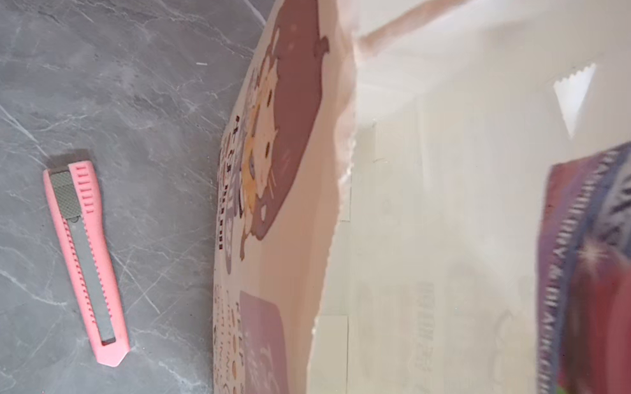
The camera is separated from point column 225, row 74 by 366 mm.
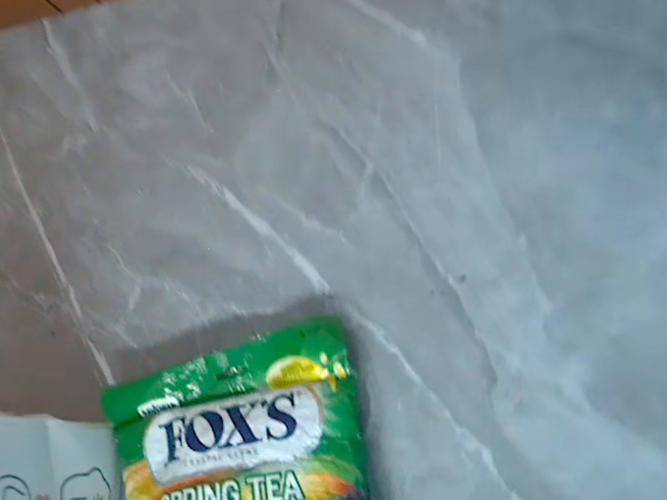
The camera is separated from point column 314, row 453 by 302 mm.
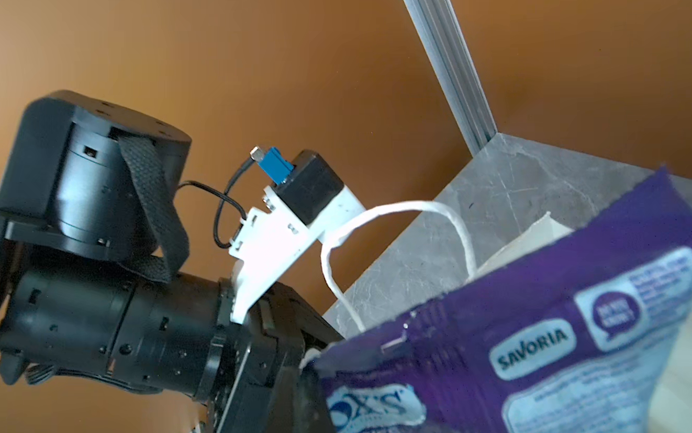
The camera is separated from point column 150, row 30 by 384 mm.
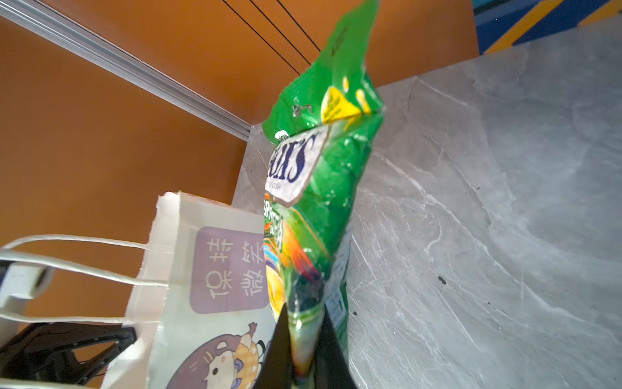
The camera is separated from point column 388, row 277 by 317 mm.
